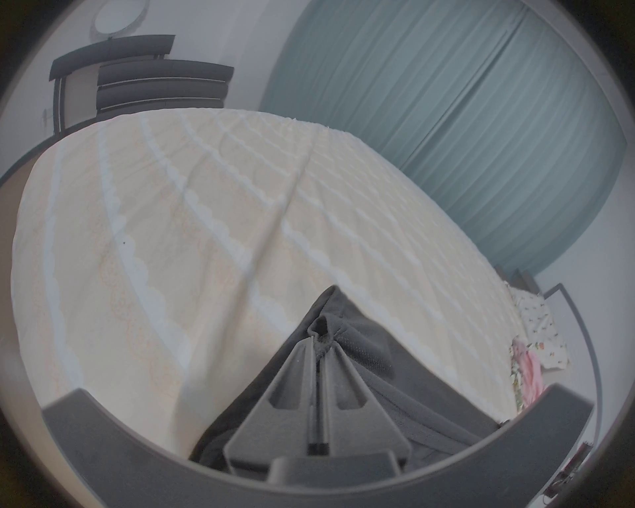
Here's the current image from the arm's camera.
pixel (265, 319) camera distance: 117 millimeters
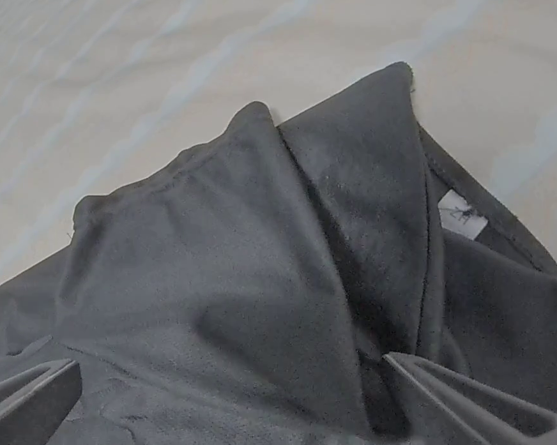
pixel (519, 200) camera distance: 123 millimeters
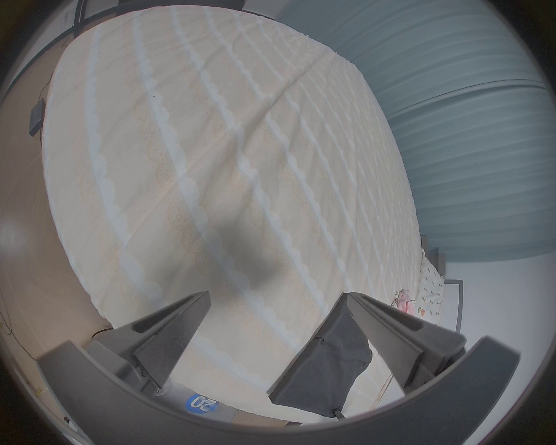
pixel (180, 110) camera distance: 128 millimeters
